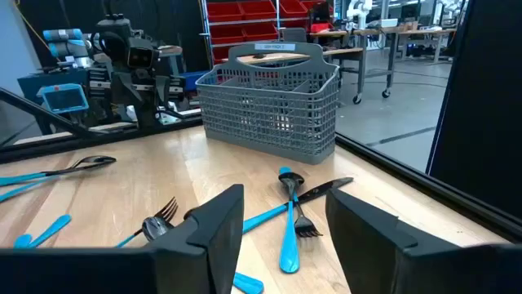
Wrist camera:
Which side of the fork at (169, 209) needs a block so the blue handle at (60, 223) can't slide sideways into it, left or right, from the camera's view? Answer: Left.
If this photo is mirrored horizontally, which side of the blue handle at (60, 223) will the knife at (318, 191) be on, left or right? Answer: Left.
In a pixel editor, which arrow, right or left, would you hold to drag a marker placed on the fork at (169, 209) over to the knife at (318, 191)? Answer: Right.
